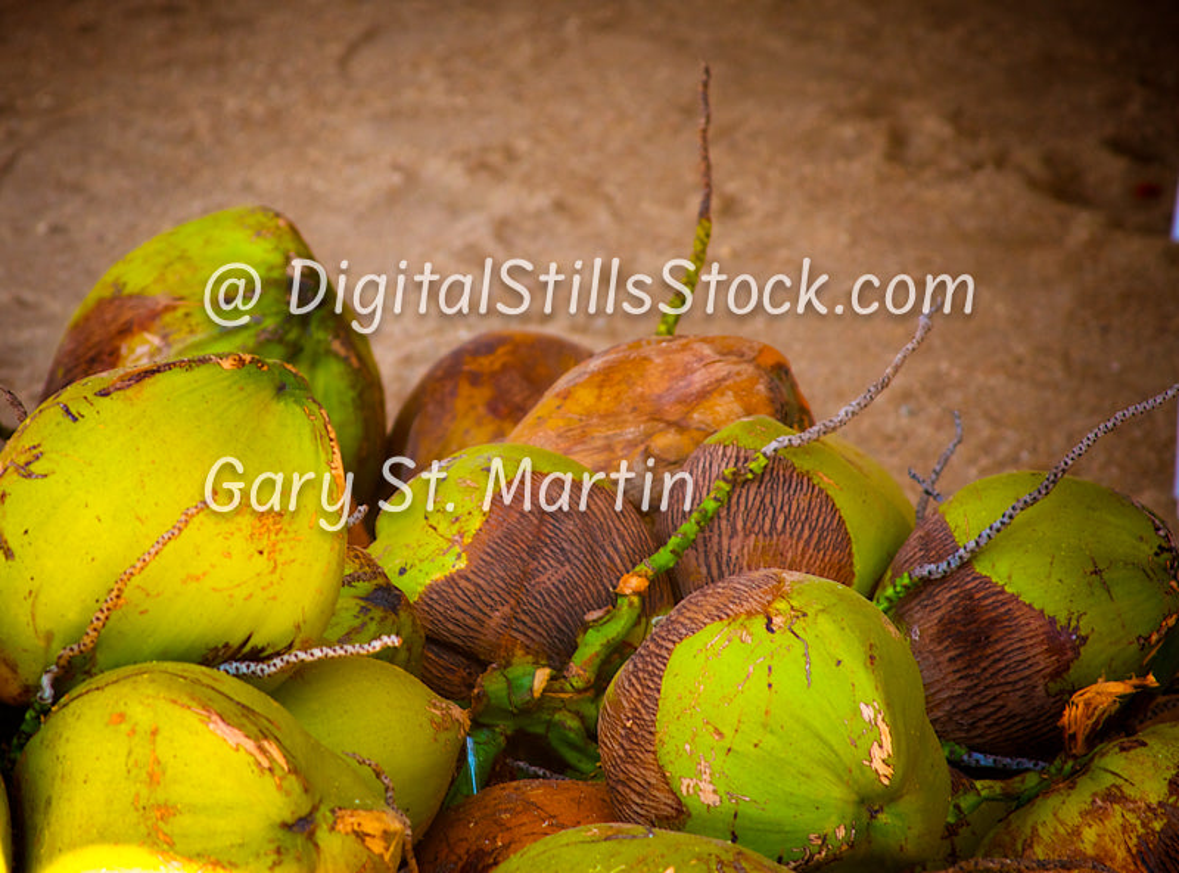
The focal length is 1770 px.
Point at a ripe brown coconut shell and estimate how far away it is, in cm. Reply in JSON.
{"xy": [660, 404], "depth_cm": 116.0}
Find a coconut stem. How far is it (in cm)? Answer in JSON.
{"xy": [767, 454], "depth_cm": 101.8}
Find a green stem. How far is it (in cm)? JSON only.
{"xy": [702, 223], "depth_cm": 116.0}
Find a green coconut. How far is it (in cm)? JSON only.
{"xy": [199, 322], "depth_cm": 122.9}
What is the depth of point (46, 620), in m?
0.823
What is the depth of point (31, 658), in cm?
82.7
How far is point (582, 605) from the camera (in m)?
1.024
